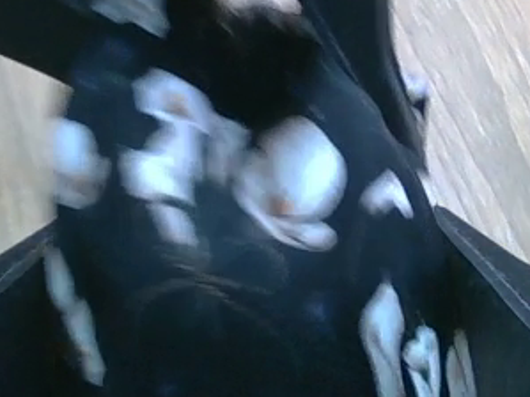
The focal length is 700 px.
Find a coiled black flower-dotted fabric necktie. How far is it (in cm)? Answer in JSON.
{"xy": [266, 390], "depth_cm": 9.5}
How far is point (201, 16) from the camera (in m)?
0.12
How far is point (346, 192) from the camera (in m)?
0.10
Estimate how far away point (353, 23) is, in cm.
11.5
